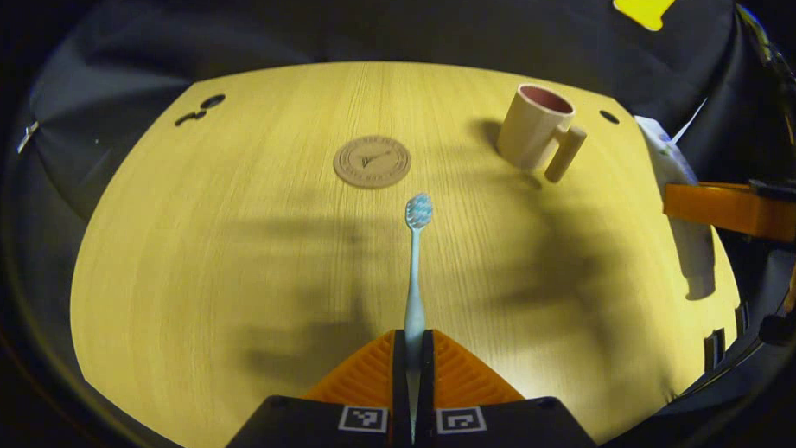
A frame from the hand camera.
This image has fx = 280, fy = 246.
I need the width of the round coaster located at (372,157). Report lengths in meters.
0.091 meters

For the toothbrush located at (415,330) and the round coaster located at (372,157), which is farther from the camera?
the round coaster

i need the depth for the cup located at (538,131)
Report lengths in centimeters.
28.1 centimeters

